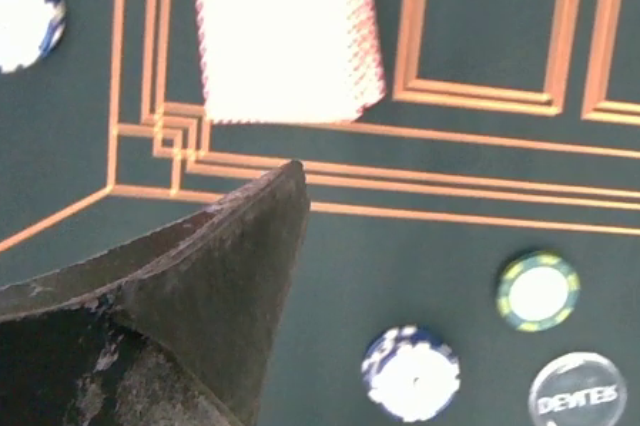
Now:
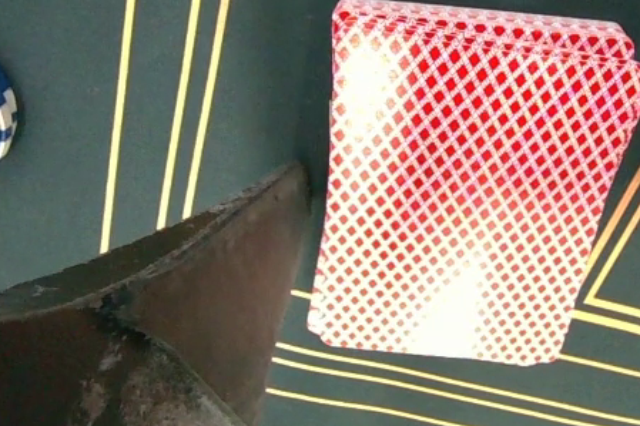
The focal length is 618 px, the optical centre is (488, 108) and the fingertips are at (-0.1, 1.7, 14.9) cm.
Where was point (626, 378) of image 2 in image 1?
[451, 141]
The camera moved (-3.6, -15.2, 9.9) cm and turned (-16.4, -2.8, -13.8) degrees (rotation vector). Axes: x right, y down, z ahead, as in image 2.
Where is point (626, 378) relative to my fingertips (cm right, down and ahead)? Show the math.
In image 1: (451, 141)
Lens distortion: small
Corrected for the turn = (451, 141) rotated by (16.4, 2.8, 13.8) degrees = (495, -43)
Parallax in y = -43 - 378 = -421 px
Pixels from centre = -43 - 108 = -151 px
Depth = (focal length · move down - pixels from centre · move ahead) / parallax = (618 · (-15.2) - (-151) · 9.9) / (-421) = (-9393.6 - (-1494.9)) / (-421) = -7898.7 / (-421) = 18.8 cm
Right of the camera = (x - centre x) · depth / focal length = (626 - 488) · 18.8 / 618 = 4.2 cm
Down from the camera = (y - centre y) · depth / focal length = (378 - 108) · 18.8 / 618 = 8.2 cm
From the fingertips = (right, down, depth) - fingertips = (4.2, 8.2, 18.8) - (-0.1, 1.7, 14.9) = (4.3, 6.5, 3.9) cm
Between the fingers? no
